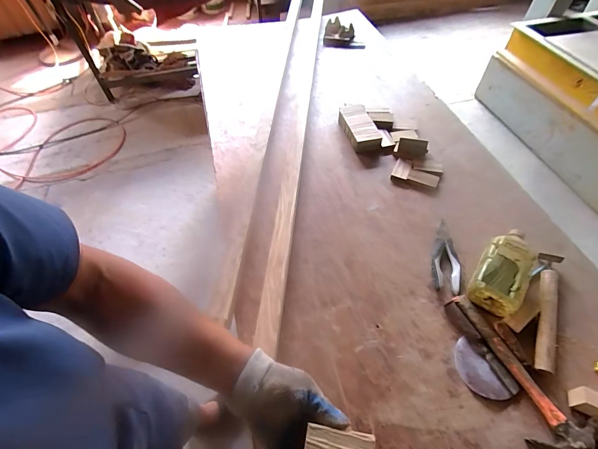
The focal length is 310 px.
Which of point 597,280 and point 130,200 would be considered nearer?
point 597,280

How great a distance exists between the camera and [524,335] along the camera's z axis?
23.37 inches

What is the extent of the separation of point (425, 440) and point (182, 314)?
463 millimetres

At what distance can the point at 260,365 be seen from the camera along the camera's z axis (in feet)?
1.302

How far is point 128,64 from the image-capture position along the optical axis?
7.531 feet

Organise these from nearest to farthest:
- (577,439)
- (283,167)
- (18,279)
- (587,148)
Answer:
(18,279), (577,439), (283,167), (587,148)

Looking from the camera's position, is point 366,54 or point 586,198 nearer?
point 366,54

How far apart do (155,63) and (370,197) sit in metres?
2.335

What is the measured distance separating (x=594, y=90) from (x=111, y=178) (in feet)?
8.800

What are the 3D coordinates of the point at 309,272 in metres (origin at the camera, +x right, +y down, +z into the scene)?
(0.025, 0.112, 0.711)

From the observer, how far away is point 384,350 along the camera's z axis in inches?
23.83

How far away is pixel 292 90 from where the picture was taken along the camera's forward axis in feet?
3.917

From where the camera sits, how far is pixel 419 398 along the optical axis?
0.556m

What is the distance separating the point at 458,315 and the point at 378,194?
35.5 centimetres

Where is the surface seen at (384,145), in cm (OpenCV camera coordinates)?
(26.0, -24.1, 93.1)

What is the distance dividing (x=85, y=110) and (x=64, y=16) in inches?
22.67

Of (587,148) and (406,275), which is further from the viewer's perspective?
(587,148)

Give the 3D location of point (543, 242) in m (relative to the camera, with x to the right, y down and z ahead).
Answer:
(0.599, 0.043, 0.746)

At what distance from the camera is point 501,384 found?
0.558 meters

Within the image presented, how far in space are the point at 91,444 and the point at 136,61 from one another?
2720mm

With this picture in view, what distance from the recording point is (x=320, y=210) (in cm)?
81.9

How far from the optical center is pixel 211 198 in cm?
184.5

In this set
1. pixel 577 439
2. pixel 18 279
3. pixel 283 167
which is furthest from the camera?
pixel 283 167
